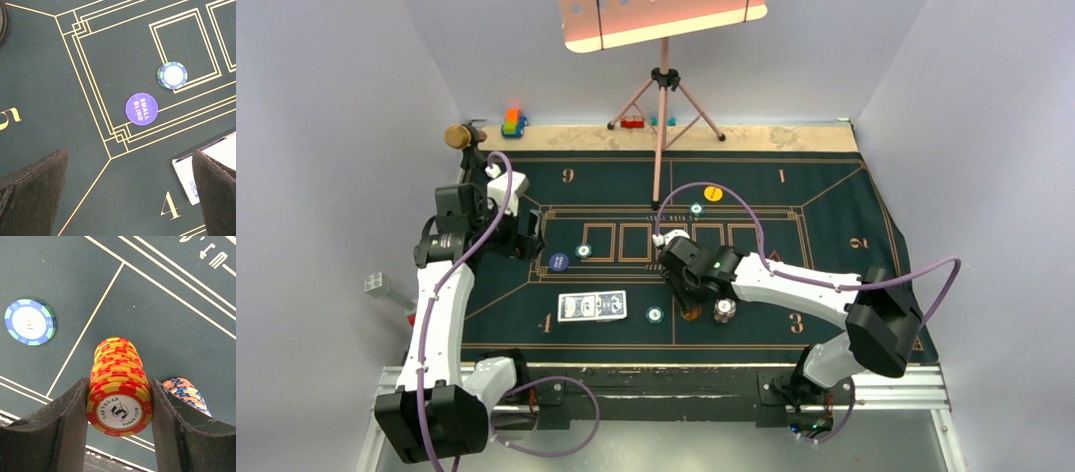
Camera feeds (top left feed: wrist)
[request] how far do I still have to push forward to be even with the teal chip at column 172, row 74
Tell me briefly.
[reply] Roughly 0.168 m.
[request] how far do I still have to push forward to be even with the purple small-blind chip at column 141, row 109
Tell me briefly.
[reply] Roughly 0.135 m.
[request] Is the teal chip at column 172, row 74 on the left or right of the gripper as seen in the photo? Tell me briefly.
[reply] Right for the teal chip at column 172, row 74.
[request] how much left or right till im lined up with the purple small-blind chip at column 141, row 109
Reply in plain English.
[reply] For the purple small-blind chip at column 141, row 109: 0.010 m to the right.
